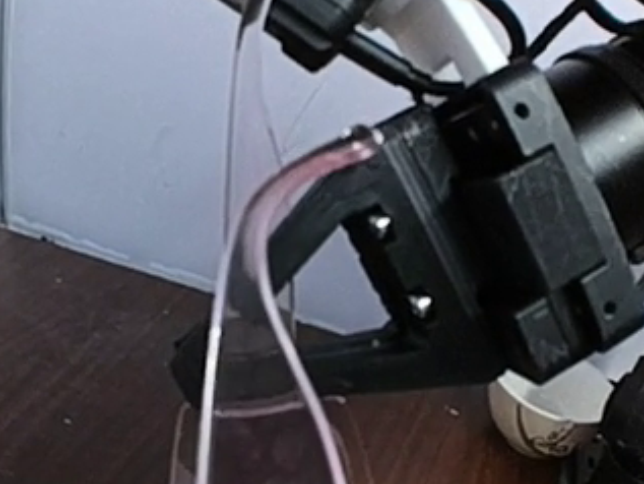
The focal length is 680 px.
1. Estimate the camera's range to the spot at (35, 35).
About 0.751 m.
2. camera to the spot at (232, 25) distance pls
About 0.677 m.
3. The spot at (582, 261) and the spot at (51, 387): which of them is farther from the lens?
The spot at (51, 387).
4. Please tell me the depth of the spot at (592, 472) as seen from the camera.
About 0.522 m.
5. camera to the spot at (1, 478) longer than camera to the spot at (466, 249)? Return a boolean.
True
